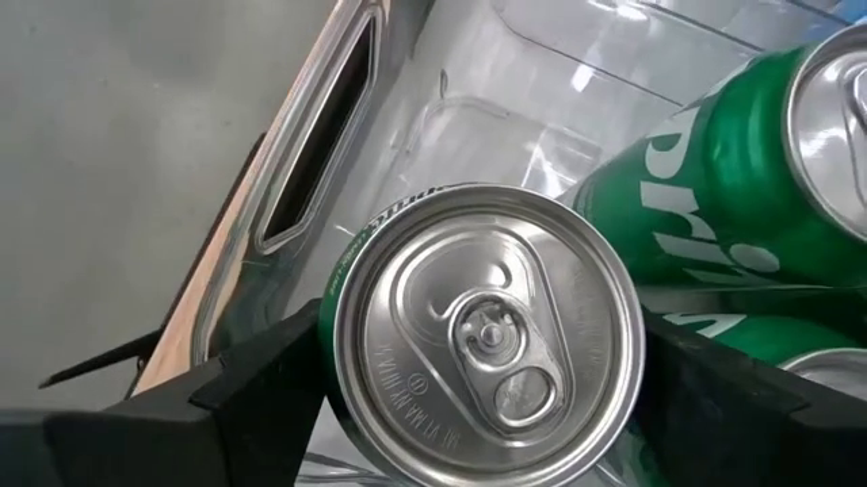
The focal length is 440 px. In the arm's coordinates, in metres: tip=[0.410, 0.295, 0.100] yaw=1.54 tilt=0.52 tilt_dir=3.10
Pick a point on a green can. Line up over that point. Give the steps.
Green can: pixel (484, 336)
Spot straight below the gripper: (477, 324)
Gap right in the image ≈ -0.001 m
Gap up in the image ≈ -0.003 m
Image right, in the arm's axes = (cos(yaw), sin(yaw)) = (cos(1.54), sin(1.54)) = (0.031, 1.000)
Image up, in the arm's axes = (-sin(yaw), cos(yaw)) = (-1.000, 0.031)
Move = gap right × image right + gap up × image up = -0.001 × (0.031, 1.000) + (-0.003) × (-1.000, 0.031) = (0.003, -0.001) m
Goal = tip + move = (0.410, 0.295) + (0.003, -0.001) = (0.413, 0.294) m
Length of the move = √(0.003² + (-0.001)²) = 0.003 m
Lined up to begin with (within 0.02 m)? 0.003 < 0.02, so yes
